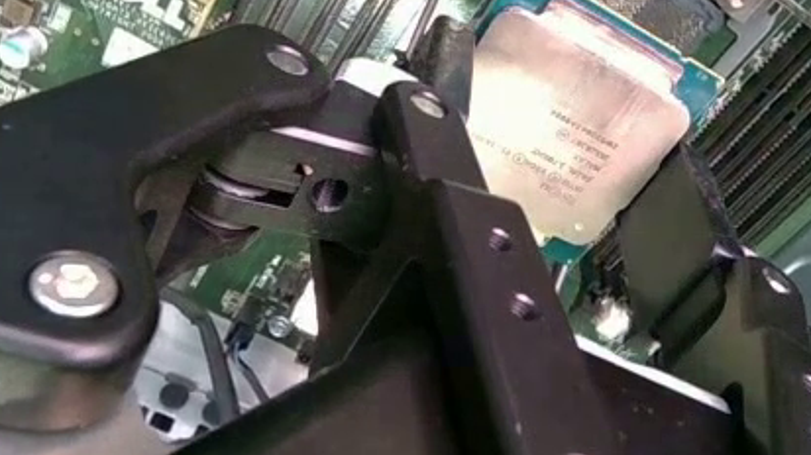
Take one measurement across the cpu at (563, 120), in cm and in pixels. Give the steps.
True span ≈ 4.2 cm
Edges: (473, 60), (650, 177)
Span in pixels = √((650 - 473)² + (177 - 60)²) = 212 px
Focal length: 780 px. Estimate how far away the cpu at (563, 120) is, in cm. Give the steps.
Depth = focal length × true span / span in pixels = 780 × 4.2 / 212 = 15.5 cm
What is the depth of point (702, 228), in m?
0.13
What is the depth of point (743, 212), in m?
0.23
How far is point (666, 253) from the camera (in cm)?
13.9
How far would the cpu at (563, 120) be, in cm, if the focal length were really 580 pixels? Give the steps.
Depth = focal length × true span / span in pixels = 580 × 4.2 / 212 = 11.5 cm
